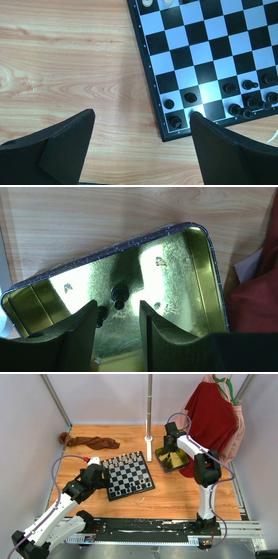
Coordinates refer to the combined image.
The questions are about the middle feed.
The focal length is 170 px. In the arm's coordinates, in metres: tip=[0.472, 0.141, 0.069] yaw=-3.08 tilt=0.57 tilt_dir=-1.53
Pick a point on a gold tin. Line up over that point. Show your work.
Gold tin: at (204, 266)
Going straight down, the gripper lands at: (118, 291)
Offset right in the picture ≈ 0.077 m
Offset up in the picture ≈ 0.031 m
Picture right, in the arm's axes = (cos(yaw), sin(yaw)) = (cos(-3.08), sin(-3.08)) = (-0.998, -0.062)
Picture up, in the arm's axes = (-sin(yaw), cos(yaw)) = (0.062, -0.998)
Move = offset right × picture right + offset up × picture up = 0.077 × (-0.998, -0.062) + 0.031 × (0.062, -0.998) = (-0.075, -0.036) m
New position = tip + move = (0.472, 0.141) + (-0.075, -0.036) = (0.397, 0.105) m
Length of the move = √((-0.075)² + (-0.036)²) = 0.083 m
Lined up to begin with (within 0.02 m)? 0.083 ≥ 0.02, so no
